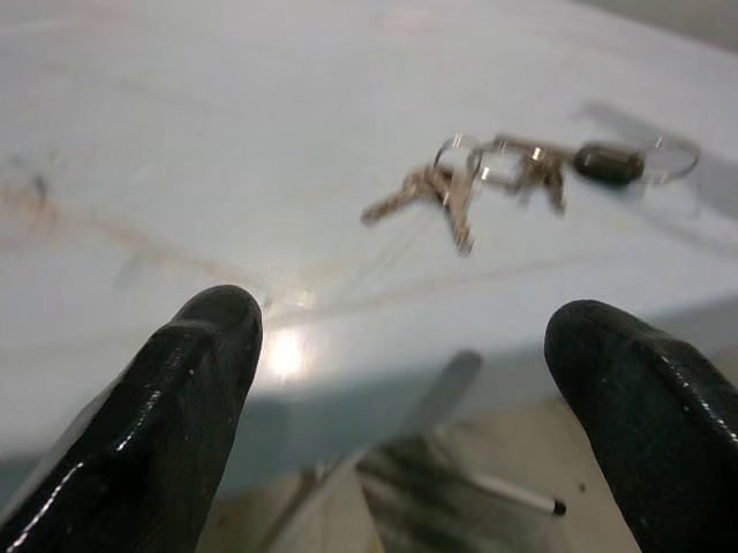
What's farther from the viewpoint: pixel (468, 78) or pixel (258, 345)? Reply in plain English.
Ranking pixel (468, 78) and pixel (258, 345) by depth, the farther comes out as pixel (468, 78).
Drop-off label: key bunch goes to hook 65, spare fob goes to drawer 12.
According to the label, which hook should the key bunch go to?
The key bunch should go to hook 65.
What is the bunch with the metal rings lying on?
A pale, shiny tabletop
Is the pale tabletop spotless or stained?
Stained
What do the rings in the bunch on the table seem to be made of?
Shiny metal
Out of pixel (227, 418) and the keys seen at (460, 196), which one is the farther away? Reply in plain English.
From the camera's viewpoint, the farther of pixel (227, 418) and the keys seen at (460, 196) is the keys seen at (460, 196).
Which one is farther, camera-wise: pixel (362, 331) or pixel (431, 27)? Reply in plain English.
Out of pixel (362, 331) and pixel (431, 27), the one further from the camera is pixel (431, 27).
